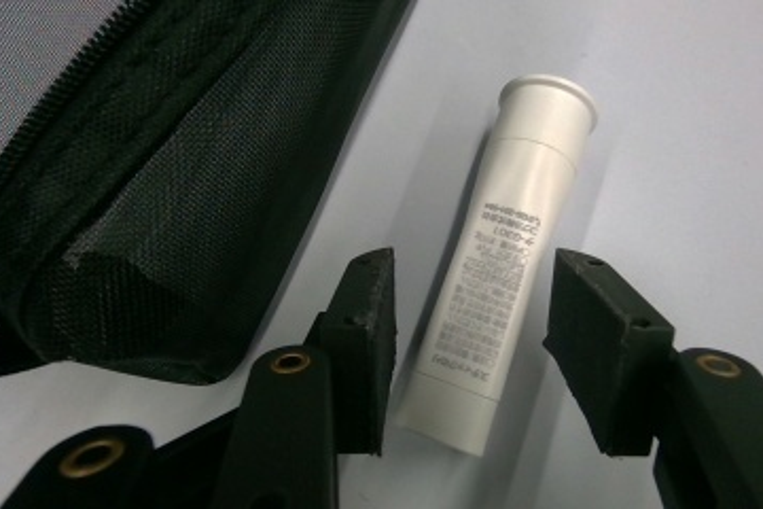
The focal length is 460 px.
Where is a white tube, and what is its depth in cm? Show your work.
Position in the image: (494, 276)
Endpoints: (434, 440), (559, 77)
Size in pixels = √((559 − 434)² + (440 − 77)²) = 384 px
Physical size ≈ 9.0 cm
Distance = focal length × physical size ÷ size in pixels = 460 × 9.0 ÷ 384 = 10.8 cm
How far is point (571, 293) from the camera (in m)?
0.087
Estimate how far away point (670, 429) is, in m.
0.067
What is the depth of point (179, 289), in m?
0.080
